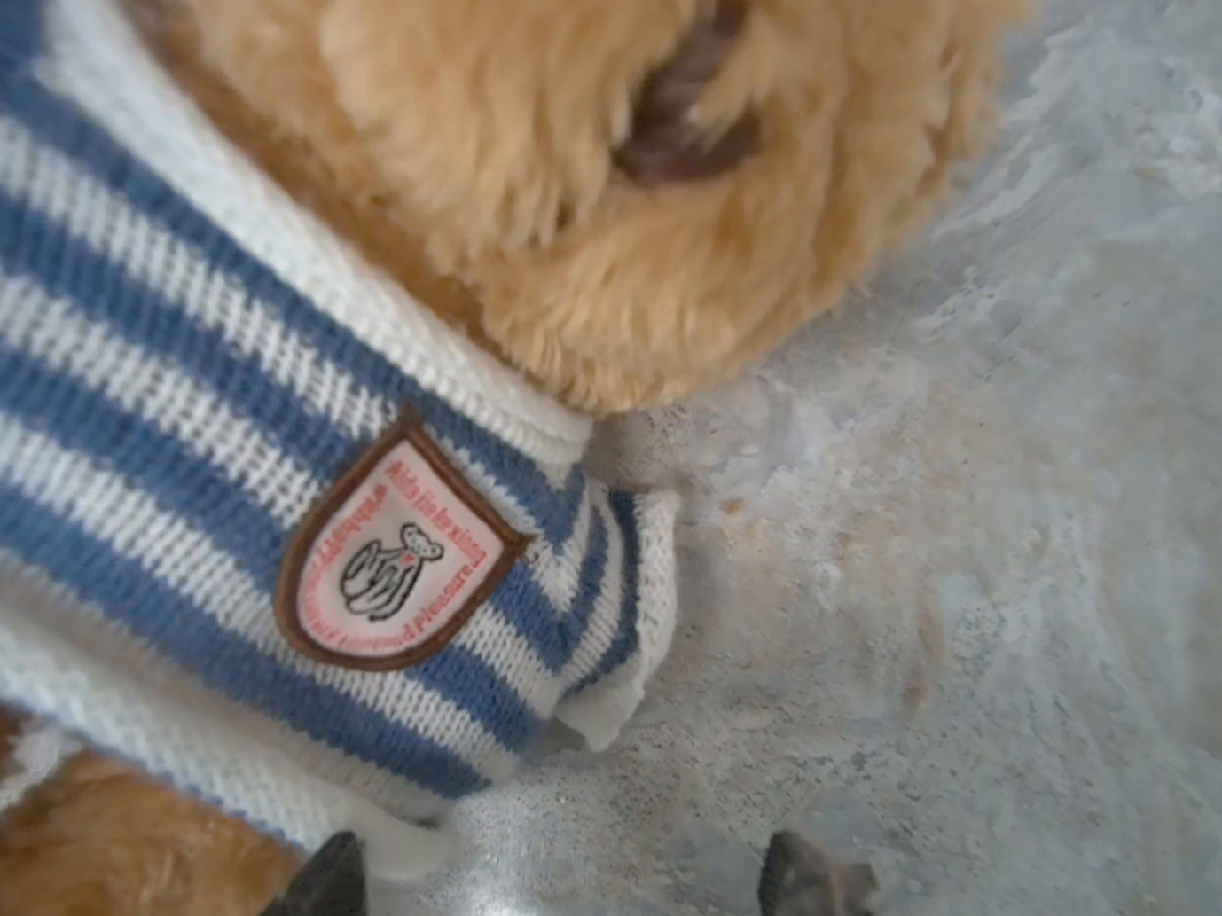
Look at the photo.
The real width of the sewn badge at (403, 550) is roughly 3.8 cm.
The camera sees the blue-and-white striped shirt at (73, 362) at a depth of 7.4 cm.
